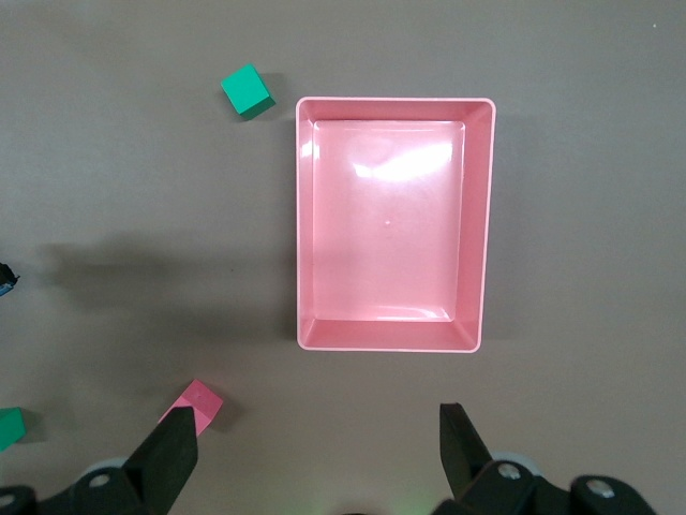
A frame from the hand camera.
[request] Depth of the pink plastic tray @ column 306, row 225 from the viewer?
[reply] It's about 0.571 m away.
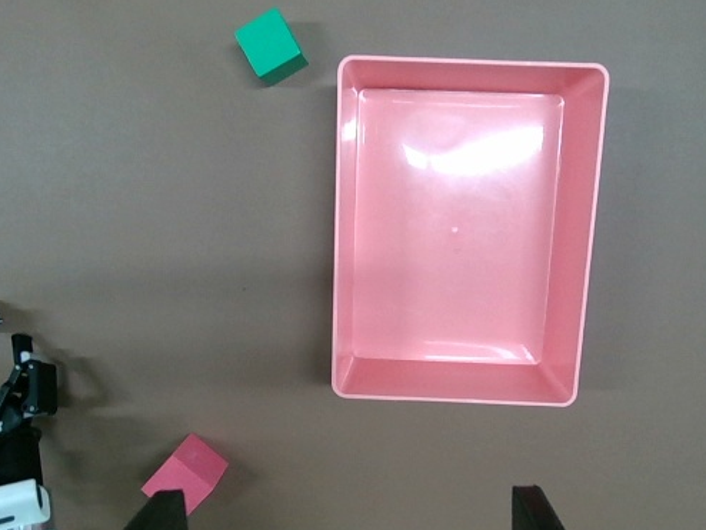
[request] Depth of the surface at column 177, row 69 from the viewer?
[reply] It's about 0.609 m away.
